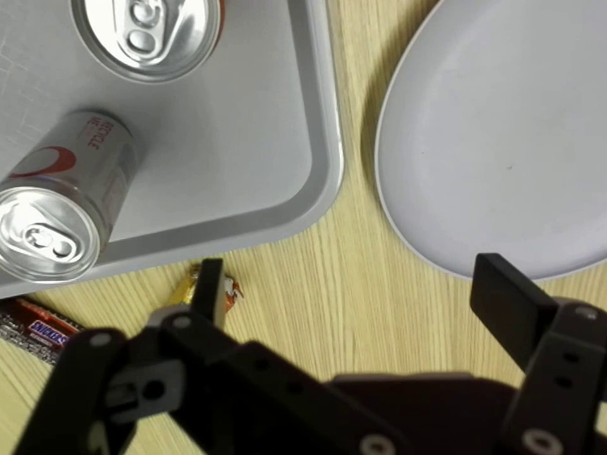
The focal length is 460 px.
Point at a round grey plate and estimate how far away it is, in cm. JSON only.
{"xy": [523, 127], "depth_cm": 31.6}
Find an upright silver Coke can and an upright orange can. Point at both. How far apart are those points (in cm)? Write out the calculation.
Upright silver Coke can: pixel (61, 170), depth ≈ 21.7 cm
Upright orange can: pixel (147, 38), depth ≈ 17.7 cm
Offset in the image plane ≈ 6.9 cm
Depth offset = 21.7 − 17.7 = 4.0 cm
Straight-line distance = √(offset in the image plane² + depth offset²) = √(6.9² + 4.0²) = 8.0 cm
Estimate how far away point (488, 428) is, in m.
0.081
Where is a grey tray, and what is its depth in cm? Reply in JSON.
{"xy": [232, 157], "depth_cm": 31.4}
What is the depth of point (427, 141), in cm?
31.7
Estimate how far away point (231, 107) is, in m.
0.296
